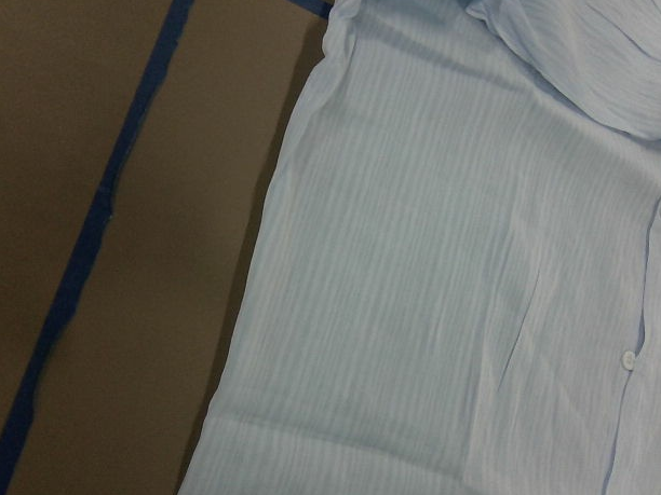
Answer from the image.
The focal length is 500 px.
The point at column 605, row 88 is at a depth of 34.8 cm.
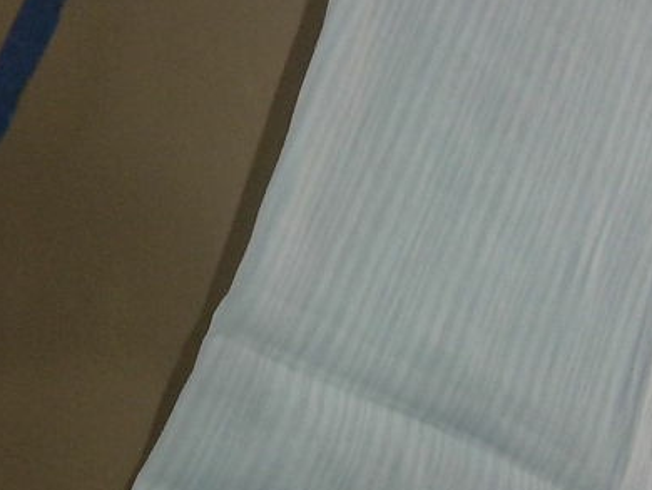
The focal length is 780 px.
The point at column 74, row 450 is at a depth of 19.7 cm.
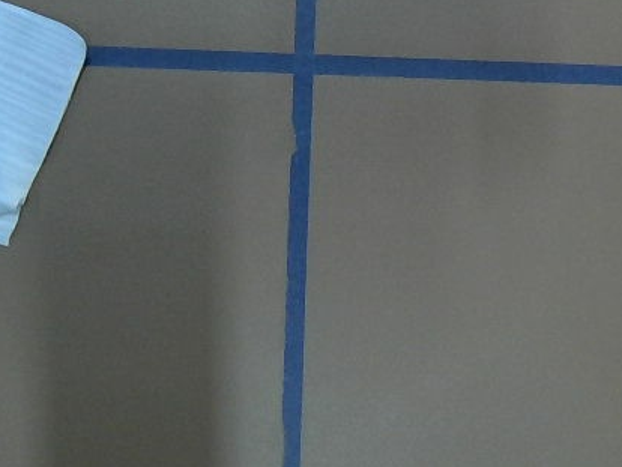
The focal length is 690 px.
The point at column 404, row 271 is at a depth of 34.6 cm.
